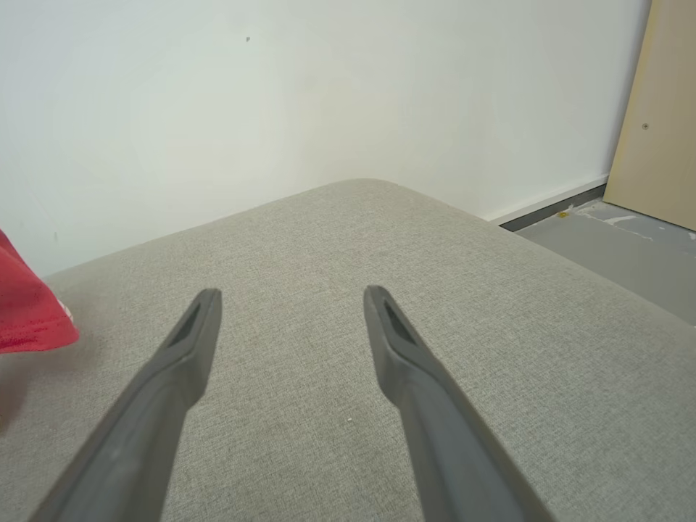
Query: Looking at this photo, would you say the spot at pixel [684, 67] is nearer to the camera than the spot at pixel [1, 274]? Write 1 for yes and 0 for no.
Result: 0
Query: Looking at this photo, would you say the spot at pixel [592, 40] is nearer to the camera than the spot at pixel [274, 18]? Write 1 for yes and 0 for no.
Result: 0
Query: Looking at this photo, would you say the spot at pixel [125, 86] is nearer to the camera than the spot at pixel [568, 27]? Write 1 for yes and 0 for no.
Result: 1
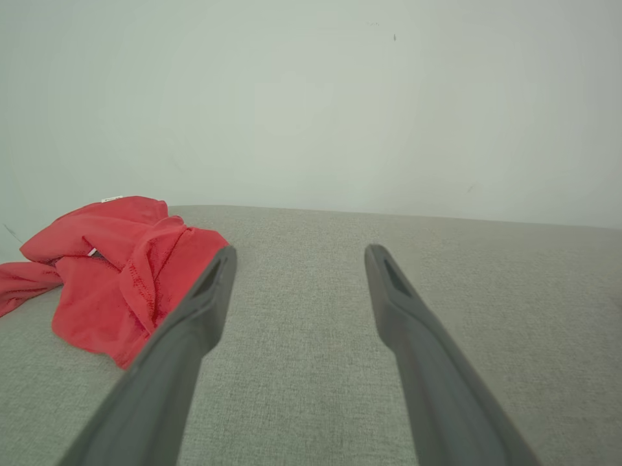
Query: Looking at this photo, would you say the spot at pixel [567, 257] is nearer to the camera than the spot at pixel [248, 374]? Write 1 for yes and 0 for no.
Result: 0
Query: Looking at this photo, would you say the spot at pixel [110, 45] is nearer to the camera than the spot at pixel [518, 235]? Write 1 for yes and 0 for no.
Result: 0
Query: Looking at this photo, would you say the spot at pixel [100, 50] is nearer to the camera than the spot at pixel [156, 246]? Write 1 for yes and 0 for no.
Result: 0
